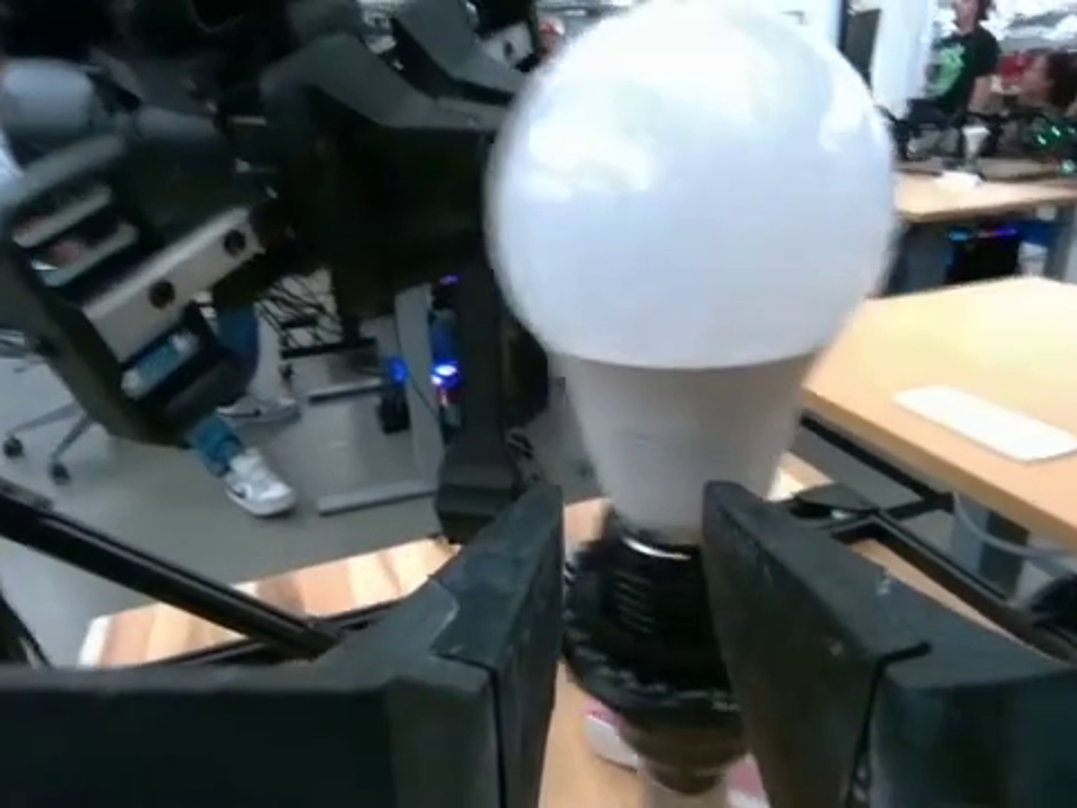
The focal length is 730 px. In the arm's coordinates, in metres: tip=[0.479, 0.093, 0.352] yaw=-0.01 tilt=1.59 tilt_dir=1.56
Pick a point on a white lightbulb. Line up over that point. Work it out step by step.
White lightbulb: at (692, 189)
Going straight down, the gripper lands at: (633, 520)
Error right in the image ≈ 0.010 m
Error up in the image ≈ -0.003 m
Image right, in the arm's axes = (cos(yaw), sin(yaw)) = (cos(-0.01), sin(-0.01)) = (1.000, -0.010)
Image up, in the arm's axes = (-sin(yaw), cos(yaw)) = (0.010, 1.000)
Move = error right × image right + error up × image up = 0.010 × (1.000, -0.010) + (-0.003) × (0.010, 1.000) = (0.010, -0.003) m
Goal = tip + move = (0.479, 0.093) + (0.010, -0.003) = (0.489, 0.090) m
Length of the move = √(0.010² + (-0.003)²) = 0.010 m
Lined up to begin with (within 0.02 m)? 0.010 < 0.02, so yes
